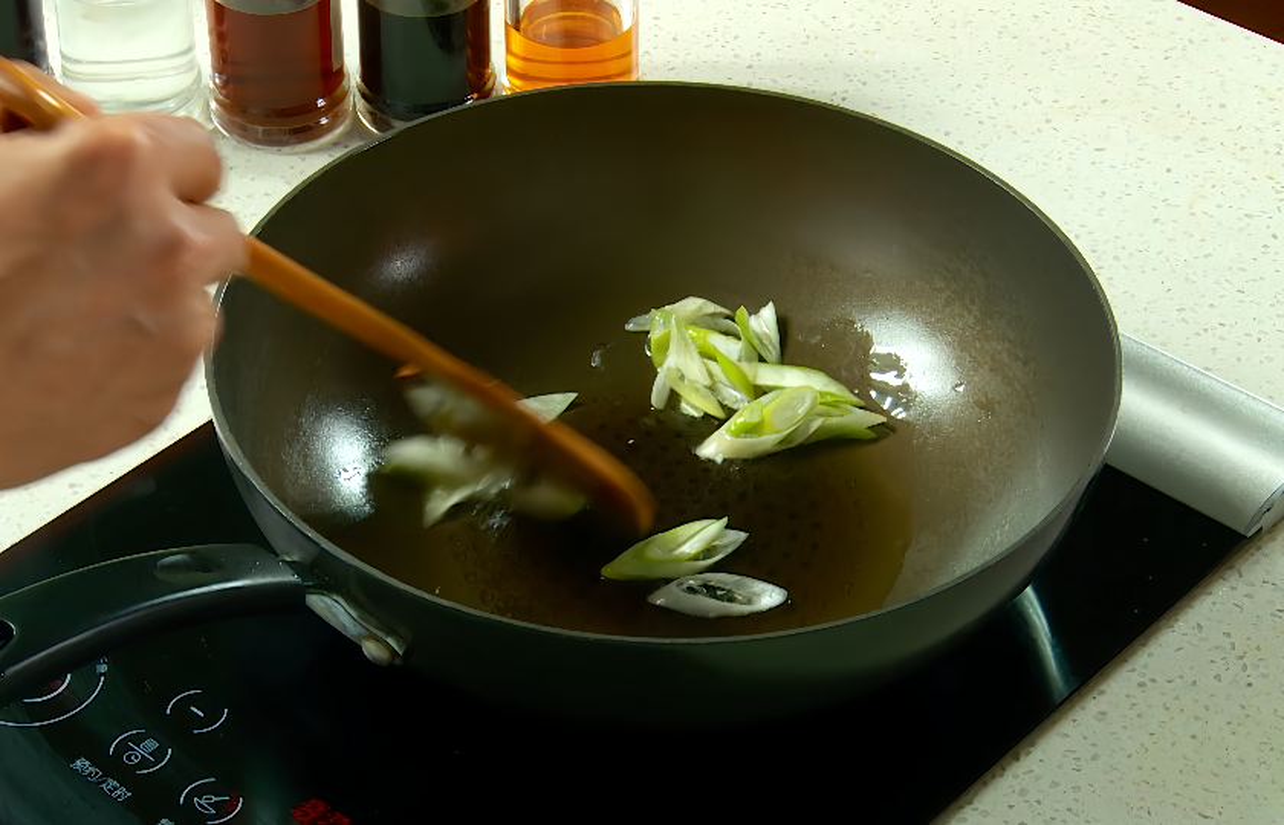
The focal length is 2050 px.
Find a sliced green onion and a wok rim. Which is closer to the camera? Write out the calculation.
Sliced green onion: pixel (676, 552), depth ~ 76.1 cm
Wok rim: pixel (656, 639), depth ~ 59.7 cm
Comparison: 59.7 < 76.1
Closer to the camera: wok rim
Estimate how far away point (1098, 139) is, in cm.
97.9
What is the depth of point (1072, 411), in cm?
76.0
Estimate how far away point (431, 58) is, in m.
0.91
